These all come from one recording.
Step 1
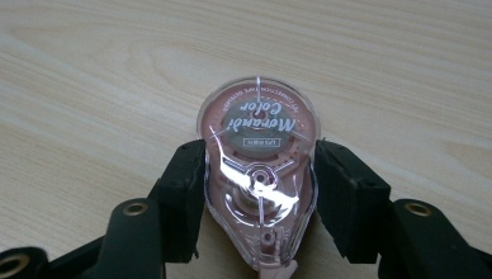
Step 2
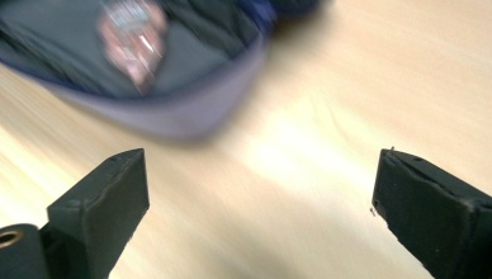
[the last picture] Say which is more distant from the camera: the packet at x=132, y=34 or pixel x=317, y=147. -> The packet at x=132, y=34
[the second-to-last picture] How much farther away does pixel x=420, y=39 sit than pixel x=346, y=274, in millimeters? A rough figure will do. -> ~62 millimetres
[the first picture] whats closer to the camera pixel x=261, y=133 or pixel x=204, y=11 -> Pixel x=261, y=133
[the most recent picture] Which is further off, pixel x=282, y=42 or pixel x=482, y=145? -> Pixel x=282, y=42
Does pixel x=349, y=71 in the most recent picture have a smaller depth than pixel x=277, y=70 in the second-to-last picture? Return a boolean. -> False
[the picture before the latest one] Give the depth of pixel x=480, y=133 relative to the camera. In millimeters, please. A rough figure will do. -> ~135 millimetres
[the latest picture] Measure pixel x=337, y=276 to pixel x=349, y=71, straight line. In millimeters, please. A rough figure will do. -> ~144 millimetres
